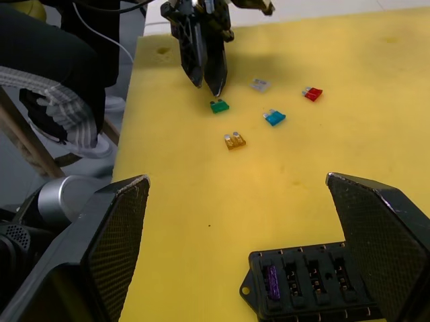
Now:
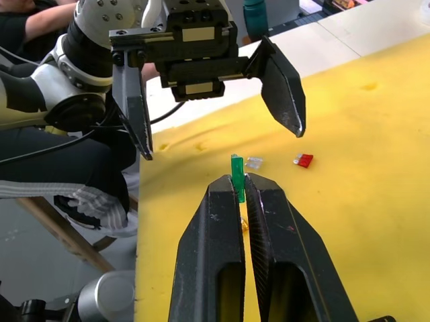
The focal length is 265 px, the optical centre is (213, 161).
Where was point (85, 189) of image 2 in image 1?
[60, 88]
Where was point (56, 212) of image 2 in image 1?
[20, 114]
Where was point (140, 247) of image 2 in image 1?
[123, 142]
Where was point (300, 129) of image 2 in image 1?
moved
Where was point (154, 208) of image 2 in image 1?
[144, 108]
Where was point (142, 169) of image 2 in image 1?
[135, 68]
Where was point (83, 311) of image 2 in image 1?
[43, 206]
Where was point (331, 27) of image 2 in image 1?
out of view
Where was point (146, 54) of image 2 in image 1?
moved
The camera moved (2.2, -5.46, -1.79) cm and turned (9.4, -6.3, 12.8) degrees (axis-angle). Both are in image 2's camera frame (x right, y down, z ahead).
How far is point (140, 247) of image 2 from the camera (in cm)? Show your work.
In image 1: (123, 142)
Lens distortion: small
Without the rotation = (123, 142) rotated by (-9.4, 6.3, -12.8) degrees = (157, 202)
Parallax in y = 202 − 247 = -45 px
Pixels from centre = 202 − 161 = 41 px
Depth = (focal length × move down − pixels from centre × move ahead) ÷ parallax = (265 × (-5.46) − 41 × (-1.79)) ÷ (-45) = (-1446.9 − (-73.39)) ÷ (-45) = -1373.51 ÷ (-45) = 30.5 cm
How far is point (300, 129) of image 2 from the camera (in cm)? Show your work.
In image 1: it moved, so can't triangulate
Depth ≈ 13.5 cm
